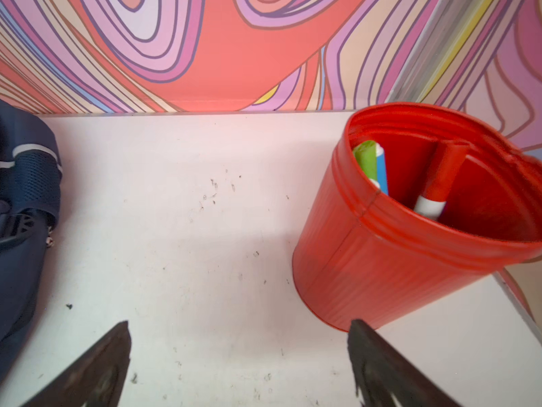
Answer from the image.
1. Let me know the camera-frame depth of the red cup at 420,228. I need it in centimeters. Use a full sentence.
Along the camera's viewing axis, the red cup at 420,228 is 11.4 centimeters out.
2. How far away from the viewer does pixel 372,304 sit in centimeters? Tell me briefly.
The camera sees pixel 372,304 at a depth of 17.1 centimeters.
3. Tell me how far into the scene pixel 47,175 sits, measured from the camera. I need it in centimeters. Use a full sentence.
Seen from the camera, pixel 47,175 lies at a depth of 22.4 centimeters.
